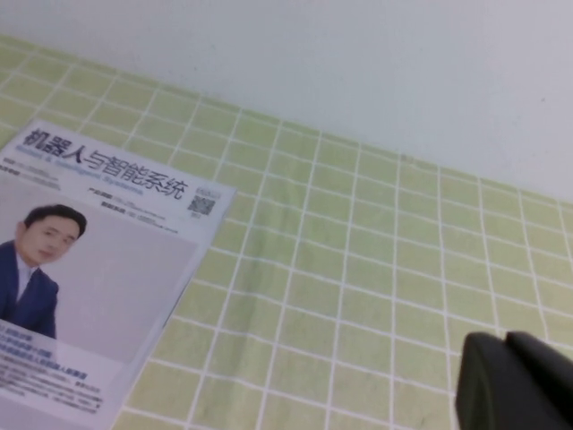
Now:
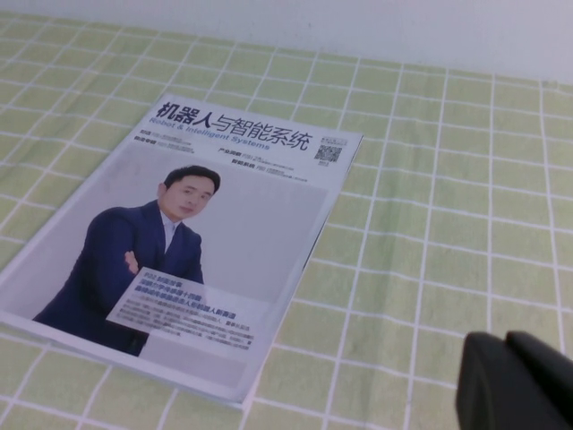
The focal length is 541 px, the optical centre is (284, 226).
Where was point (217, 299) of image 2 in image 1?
[68, 357]
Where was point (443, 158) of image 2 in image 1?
[308, 221]
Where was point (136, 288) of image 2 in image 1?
out of view
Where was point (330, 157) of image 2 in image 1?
[203, 209]
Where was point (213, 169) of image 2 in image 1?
[80, 211]
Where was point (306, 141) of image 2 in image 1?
[181, 189]
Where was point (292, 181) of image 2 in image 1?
[162, 231]
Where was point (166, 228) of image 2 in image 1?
[21, 274]
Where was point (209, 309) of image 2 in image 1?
[59, 367]
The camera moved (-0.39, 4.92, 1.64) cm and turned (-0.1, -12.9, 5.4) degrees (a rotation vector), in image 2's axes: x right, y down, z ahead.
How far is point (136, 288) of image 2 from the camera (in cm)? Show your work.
Match in image 1: out of view, so can't triangulate
Estimated depth ≈ 40.9 cm
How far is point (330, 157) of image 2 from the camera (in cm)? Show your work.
Match in image 1: (203, 209)
Lens distortion: small
With the camera's turn undone = (203, 209) rotated by (0.1, 12.9, -5.4) degrees = (324, 210)
Disparity in y = 210 - 157 = 53 px
Pixels from centre = 210 - 226 = -16 px
Depth = (focal length · move down - pixels from centre · move ahead) / disparity = (541 · 4.92 - (-16) · 1.64) / 53 = (2661.72 - (-26.24)) / 53 = 2687.96 / 53 = 50.7 cm
